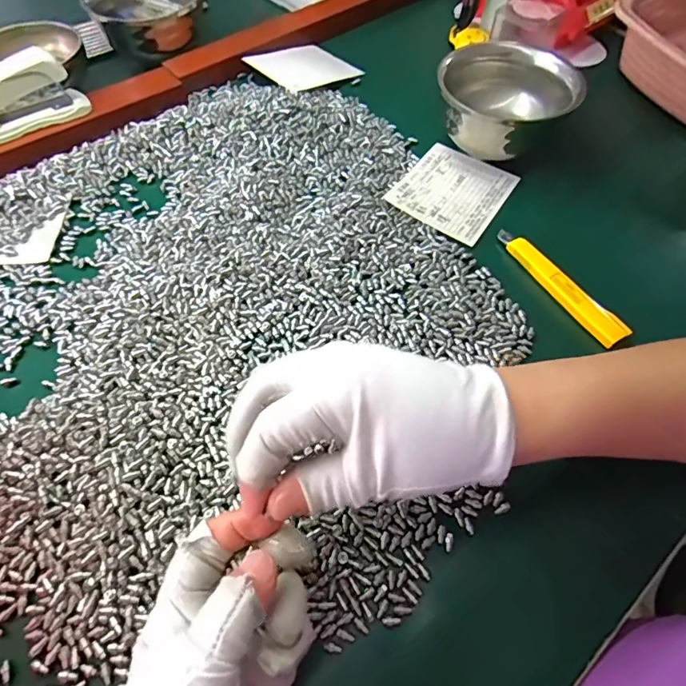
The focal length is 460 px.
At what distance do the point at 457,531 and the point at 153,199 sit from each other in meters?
0.370

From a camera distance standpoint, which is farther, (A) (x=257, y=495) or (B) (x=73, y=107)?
(B) (x=73, y=107)

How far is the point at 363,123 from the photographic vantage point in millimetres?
460

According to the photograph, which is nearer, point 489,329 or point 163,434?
point 163,434

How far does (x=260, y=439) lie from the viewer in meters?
0.189

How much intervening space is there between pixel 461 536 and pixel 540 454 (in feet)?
0.258

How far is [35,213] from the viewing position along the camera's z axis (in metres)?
0.396

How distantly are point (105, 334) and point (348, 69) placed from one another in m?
0.402

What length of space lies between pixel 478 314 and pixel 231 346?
185mm

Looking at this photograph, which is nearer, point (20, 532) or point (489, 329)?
point (20, 532)

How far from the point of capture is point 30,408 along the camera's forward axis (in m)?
0.304

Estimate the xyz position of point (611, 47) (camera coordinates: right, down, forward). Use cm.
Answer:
(31.6, -34.8, 53.9)

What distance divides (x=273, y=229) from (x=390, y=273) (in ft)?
0.353

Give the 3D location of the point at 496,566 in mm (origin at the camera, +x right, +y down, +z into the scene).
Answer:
(87, 127, 260)

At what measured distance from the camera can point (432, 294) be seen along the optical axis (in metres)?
0.356

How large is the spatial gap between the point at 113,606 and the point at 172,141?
39.0 cm

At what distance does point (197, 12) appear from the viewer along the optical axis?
1.658ft

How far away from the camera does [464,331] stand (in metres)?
0.337

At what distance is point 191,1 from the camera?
1.633 feet

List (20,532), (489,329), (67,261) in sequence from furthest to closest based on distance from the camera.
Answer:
(67,261) > (489,329) > (20,532)

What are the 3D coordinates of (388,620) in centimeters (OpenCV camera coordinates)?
(2.4, 14.7, 24.2)

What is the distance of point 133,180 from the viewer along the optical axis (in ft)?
1.408

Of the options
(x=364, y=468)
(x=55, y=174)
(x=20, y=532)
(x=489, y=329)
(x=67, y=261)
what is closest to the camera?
(x=364, y=468)
